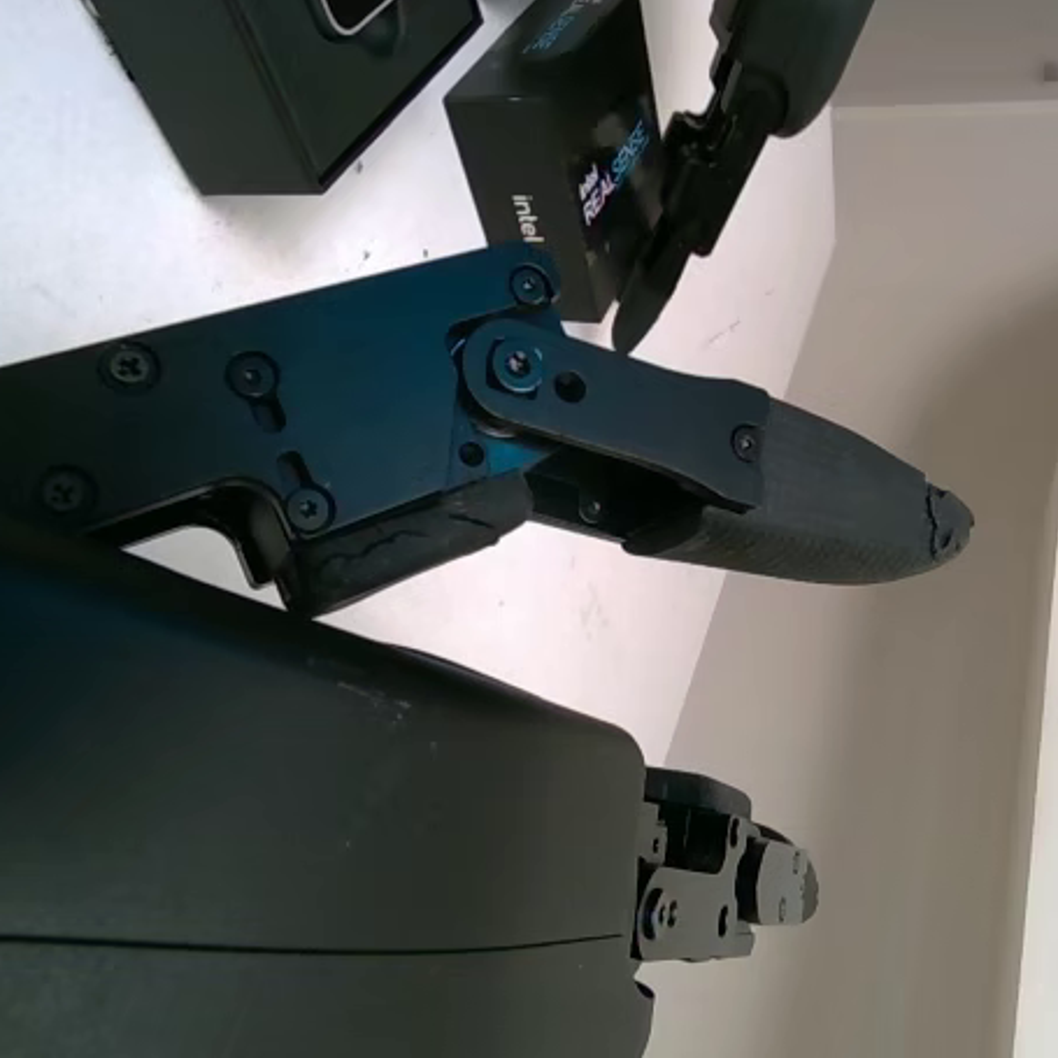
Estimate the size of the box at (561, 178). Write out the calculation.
Physical size: about 12.2 cm
Edge pixels: (534, 0), (584, 320)
Apparent size = sqrt((584 - 534)^2 + (320 - 0)^2) = 324 px
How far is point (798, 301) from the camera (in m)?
0.907
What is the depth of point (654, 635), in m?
0.627
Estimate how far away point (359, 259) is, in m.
0.285
